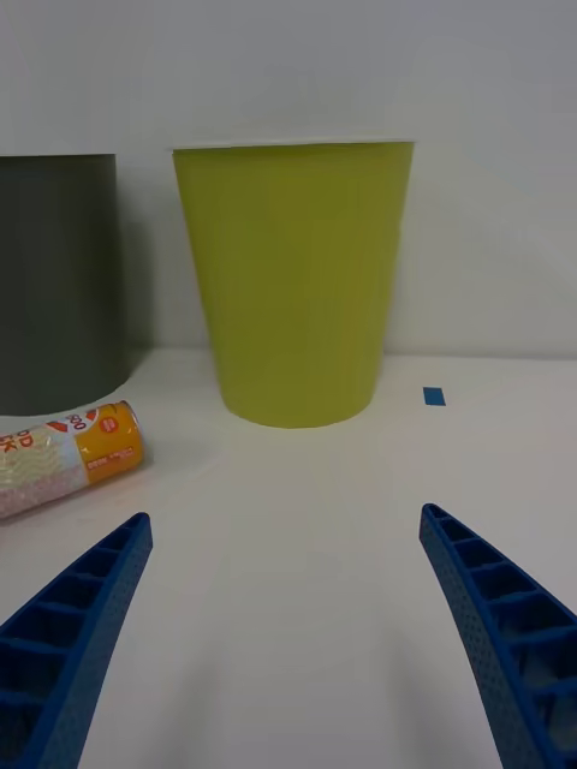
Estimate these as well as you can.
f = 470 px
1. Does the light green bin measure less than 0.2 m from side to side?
Yes
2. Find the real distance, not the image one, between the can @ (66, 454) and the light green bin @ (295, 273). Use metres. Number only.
0.207
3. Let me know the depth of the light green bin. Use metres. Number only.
0.349
